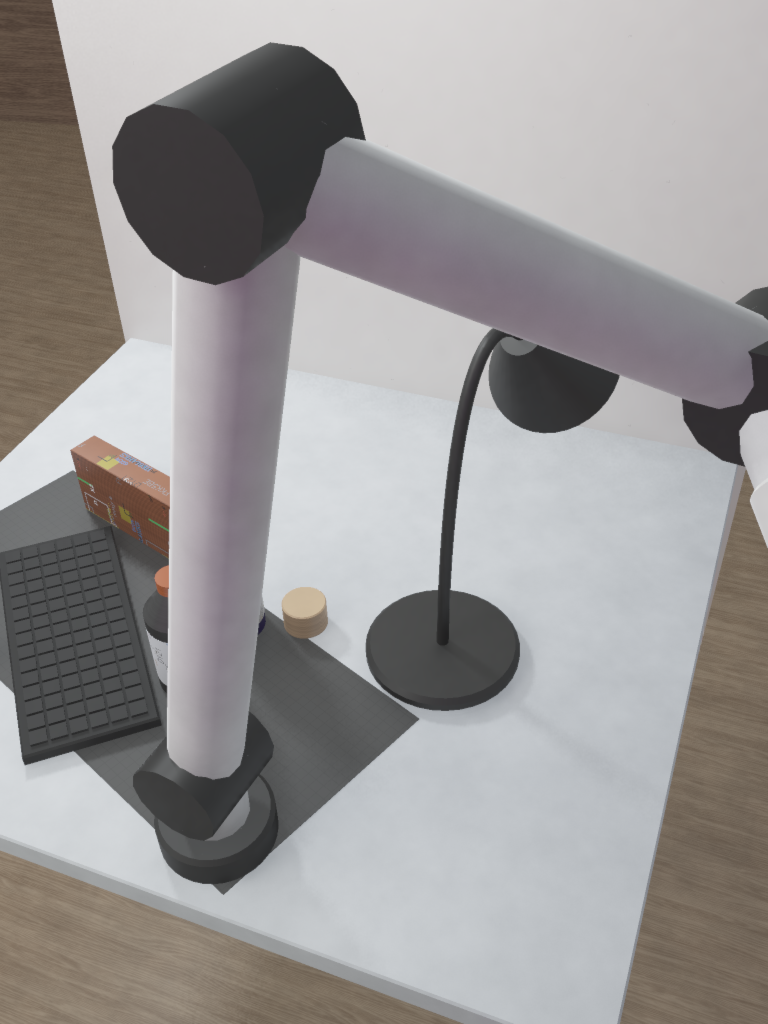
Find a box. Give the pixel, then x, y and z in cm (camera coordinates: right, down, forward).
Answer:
[124, 492], at (-29.1, -2.2, 118.4)

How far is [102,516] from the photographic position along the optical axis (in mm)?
1255

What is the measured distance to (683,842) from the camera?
1946mm

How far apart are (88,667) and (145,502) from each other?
0.199m

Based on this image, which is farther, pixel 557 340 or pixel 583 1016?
pixel 583 1016

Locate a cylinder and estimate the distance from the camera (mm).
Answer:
(304, 612), 1089 mm

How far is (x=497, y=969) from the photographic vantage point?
2.740 ft

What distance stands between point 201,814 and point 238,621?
0.219 metres

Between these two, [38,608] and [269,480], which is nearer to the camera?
[269,480]

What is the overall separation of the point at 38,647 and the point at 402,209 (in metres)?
0.751

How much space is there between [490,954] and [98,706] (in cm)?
43.6

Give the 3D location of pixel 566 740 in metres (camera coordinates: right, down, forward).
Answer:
(0.173, 0.217, 1.000)

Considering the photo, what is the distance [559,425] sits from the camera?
0.989 meters

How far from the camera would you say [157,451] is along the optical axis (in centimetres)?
135.8

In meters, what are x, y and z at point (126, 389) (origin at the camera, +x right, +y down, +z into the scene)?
(-0.358, -0.170, 1.467)

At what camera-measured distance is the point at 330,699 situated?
1043 millimetres

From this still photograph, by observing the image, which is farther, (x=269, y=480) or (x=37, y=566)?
(x=37, y=566)

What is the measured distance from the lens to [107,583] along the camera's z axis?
1151 mm

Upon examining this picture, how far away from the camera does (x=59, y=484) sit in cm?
131.0
